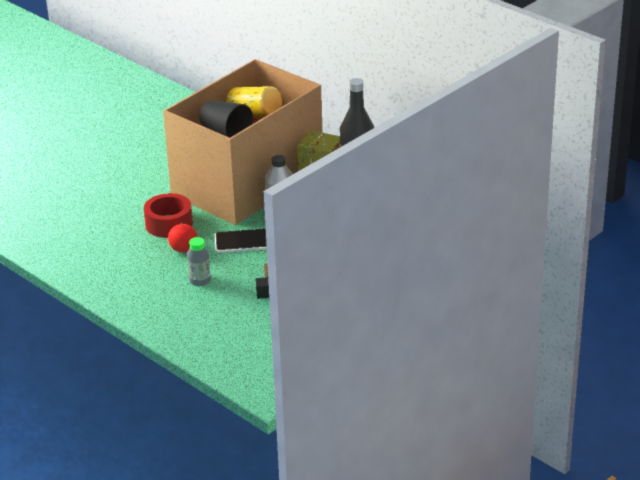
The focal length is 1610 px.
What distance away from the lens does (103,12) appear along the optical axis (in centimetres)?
458.2

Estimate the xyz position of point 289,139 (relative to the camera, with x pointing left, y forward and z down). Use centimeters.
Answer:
(6.8, 358.5, -22.3)

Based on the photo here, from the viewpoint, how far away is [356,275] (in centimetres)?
293.0

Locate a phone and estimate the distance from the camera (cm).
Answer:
(240, 241), 347.8 cm

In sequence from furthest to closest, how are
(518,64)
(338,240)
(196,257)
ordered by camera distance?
(196,257) → (518,64) → (338,240)

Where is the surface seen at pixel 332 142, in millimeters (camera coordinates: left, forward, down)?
(-28, 3585, -217)

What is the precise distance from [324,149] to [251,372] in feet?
2.124

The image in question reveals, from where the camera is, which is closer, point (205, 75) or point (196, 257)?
point (196, 257)

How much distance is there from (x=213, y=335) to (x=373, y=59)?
94.9 centimetres

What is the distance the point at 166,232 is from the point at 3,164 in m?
0.518

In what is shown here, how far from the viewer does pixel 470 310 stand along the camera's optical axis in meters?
3.279

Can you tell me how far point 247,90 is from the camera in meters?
3.603

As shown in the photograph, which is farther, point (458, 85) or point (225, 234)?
point (225, 234)

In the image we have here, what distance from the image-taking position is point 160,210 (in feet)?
11.719

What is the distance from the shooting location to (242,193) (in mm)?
3521

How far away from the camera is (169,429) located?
4197mm

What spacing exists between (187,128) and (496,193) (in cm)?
72.7

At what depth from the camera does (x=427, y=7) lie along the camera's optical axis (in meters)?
3.649

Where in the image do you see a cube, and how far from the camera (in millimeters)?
[262,287], 3305 millimeters
